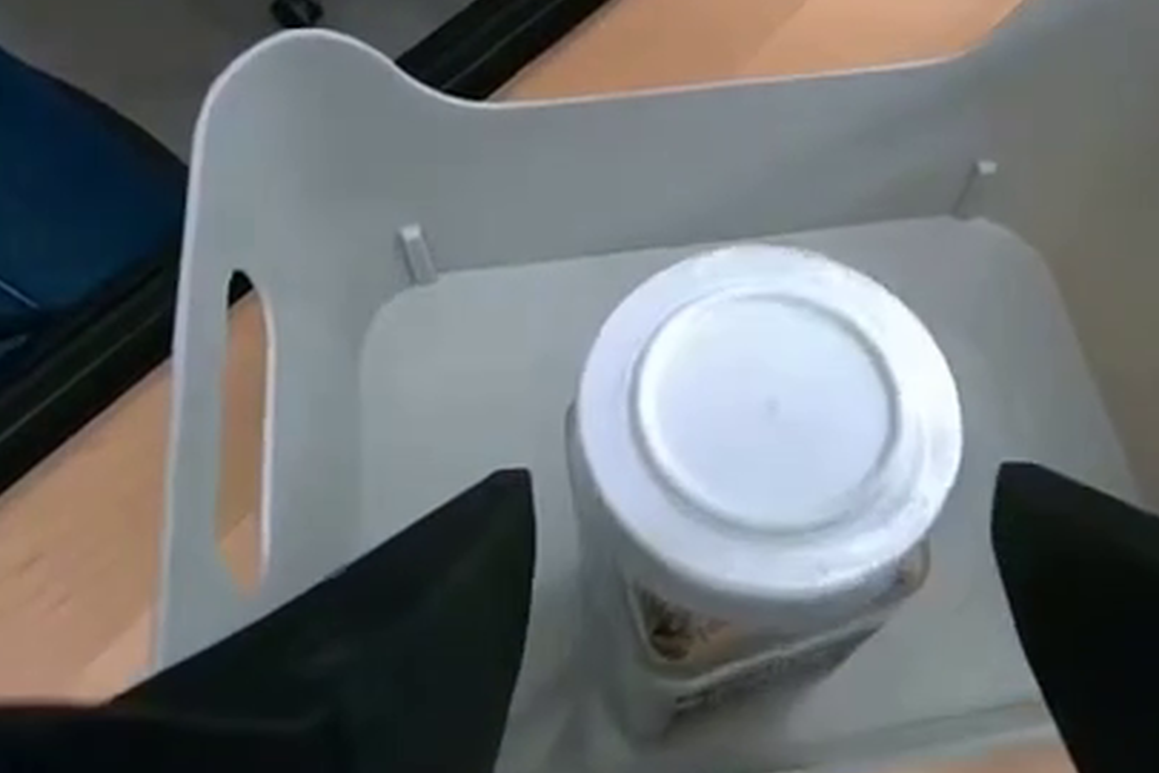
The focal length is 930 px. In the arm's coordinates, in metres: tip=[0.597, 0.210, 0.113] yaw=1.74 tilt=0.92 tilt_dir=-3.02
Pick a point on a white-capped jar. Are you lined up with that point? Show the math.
White-capped jar: pixel (759, 502)
Going straight down, the gripper lands at: (754, 519)
Offset right in the picture ~ -0.001 m
Offset up in the picture ~ -0.002 m
Picture right, in the arm's axes = (cos(yaw), sin(yaw)) = (cos(1.74), sin(1.74)) = (-0.168, 0.986)
Picture up, in the arm's axes = (-sin(yaw), cos(yaw)) = (-0.986, -0.168)
Move = offset right * picture right + offset up * picture up = -0.001 * (-0.168, 0.986) + (-0.002) * (-0.986, -0.168) = (0.002, -0.001) m
Target = tip + move = (0.597, 0.210) + (0.002, -0.001) = (0.599, 0.209) m
Distance to move = sqrt(0.002**2 + (-0.001)**2) = 0.002 m
Lined up (within 0.02 m)? 0.002 < 0.02, so yes
